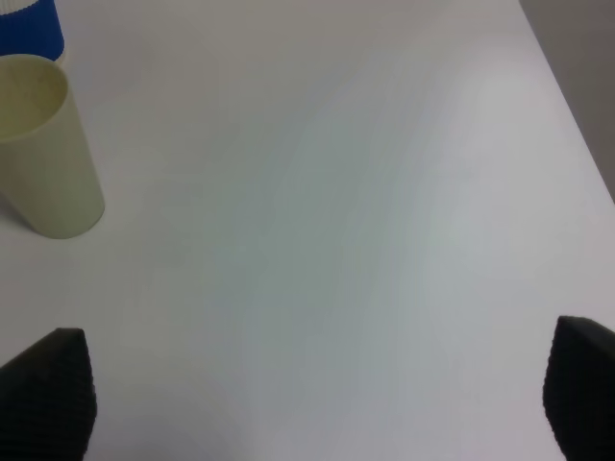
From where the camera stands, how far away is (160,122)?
0.471m

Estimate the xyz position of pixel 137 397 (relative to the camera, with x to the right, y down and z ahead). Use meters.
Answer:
(-0.095, 0.093, 0.332)

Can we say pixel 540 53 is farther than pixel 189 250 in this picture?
Yes

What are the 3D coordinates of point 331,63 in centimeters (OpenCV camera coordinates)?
(2.3, -15.4, 52.6)

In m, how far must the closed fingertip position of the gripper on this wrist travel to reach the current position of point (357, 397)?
0.226

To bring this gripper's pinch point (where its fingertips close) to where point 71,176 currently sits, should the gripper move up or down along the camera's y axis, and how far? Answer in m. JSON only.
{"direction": "up", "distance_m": 0.066}

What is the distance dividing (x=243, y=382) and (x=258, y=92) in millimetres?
263

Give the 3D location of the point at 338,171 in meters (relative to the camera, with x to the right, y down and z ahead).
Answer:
(0.026, -0.048, 0.444)

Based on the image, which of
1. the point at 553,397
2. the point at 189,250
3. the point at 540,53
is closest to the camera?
the point at 553,397

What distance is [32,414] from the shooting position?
0.303 feet

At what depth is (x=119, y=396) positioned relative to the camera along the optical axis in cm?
33.2

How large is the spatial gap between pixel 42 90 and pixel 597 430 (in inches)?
14.00

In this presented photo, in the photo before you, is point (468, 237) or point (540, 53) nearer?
point (468, 237)

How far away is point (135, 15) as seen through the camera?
561 millimetres

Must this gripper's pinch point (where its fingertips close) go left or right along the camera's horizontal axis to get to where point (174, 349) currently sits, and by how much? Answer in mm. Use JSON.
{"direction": "left", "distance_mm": 84}

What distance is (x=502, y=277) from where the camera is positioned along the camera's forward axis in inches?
15.35

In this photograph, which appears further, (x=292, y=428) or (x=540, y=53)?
(x=540, y=53)

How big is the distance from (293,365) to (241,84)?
0.267 m

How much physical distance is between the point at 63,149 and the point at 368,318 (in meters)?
0.208

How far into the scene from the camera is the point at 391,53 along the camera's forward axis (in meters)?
0.538

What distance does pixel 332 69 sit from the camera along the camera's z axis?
52.1 cm

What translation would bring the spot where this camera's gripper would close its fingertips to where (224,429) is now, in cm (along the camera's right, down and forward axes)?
(-4.9, 7.7, 20.2)

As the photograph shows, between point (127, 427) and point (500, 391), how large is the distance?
0.698 feet

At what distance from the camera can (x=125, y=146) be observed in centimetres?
45.3

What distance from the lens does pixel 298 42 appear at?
21.42 inches

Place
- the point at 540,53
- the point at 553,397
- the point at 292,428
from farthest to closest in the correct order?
the point at 540,53 > the point at 292,428 > the point at 553,397

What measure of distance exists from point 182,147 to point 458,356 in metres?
0.258
